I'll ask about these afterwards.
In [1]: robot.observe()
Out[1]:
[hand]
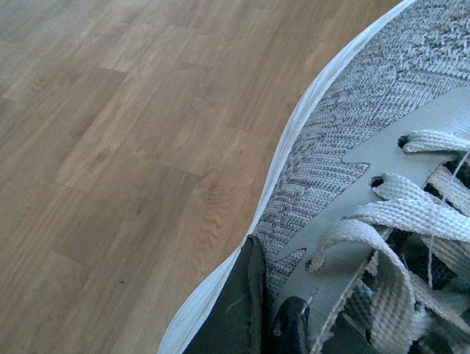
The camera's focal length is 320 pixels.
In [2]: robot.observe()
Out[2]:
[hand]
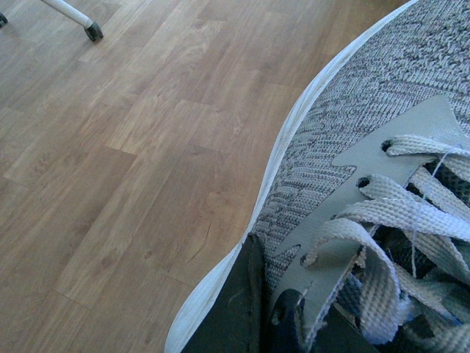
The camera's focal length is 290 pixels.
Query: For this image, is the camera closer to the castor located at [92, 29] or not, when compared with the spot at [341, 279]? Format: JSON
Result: {"result": false}
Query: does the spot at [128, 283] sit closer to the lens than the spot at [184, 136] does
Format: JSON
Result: {"result": true}
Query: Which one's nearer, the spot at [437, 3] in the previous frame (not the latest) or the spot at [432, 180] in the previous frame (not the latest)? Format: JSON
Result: {"result": "spot at [432, 180] in the previous frame (not the latest)"}
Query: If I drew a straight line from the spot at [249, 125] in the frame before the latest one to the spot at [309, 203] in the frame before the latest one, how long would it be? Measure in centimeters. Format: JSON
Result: {"result_cm": 63.3}
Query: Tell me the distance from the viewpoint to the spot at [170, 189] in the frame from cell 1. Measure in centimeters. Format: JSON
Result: {"result_cm": 65.9}
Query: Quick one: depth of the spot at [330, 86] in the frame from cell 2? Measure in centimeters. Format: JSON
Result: {"result_cm": 11.7}
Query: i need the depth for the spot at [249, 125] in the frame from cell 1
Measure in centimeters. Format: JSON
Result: {"result_cm": 70.7}
